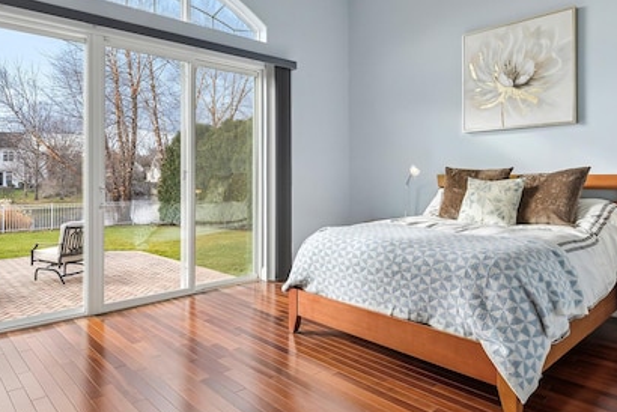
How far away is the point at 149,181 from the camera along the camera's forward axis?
374 centimetres

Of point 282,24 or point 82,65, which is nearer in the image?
point 82,65

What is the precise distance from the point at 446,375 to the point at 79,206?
2839mm

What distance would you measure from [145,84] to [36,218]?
1360 mm

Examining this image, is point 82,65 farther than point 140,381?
Yes

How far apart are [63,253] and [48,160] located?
720 millimetres

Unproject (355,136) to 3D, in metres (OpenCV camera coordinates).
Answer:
(0.57, -0.86, 5.33)

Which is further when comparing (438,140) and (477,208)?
(438,140)

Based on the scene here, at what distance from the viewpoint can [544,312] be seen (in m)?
2.07

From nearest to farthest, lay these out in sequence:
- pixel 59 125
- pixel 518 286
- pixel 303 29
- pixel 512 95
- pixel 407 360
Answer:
1. pixel 518 286
2. pixel 407 360
3. pixel 59 125
4. pixel 512 95
5. pixel 303 29

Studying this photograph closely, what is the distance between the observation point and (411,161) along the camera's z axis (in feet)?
15.6

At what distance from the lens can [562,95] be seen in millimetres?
3660

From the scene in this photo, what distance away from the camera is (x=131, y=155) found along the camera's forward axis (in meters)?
3.62

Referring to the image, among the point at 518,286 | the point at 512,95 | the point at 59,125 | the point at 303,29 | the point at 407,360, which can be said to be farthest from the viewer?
the point at 303,29

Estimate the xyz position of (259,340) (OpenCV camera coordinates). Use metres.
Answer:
(-0.33, 0.88, 2.98)

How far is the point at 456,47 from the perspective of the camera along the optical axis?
170 inches

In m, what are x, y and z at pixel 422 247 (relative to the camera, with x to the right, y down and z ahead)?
(0.62, 0.22, 2.46)

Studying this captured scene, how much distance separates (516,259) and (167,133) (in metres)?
2.94

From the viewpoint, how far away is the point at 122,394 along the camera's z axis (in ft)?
7.32

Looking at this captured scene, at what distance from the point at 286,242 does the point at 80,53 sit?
258 centimetres

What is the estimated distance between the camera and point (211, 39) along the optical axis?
3.99 m

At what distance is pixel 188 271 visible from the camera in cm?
404

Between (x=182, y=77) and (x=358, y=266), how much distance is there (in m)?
2.43
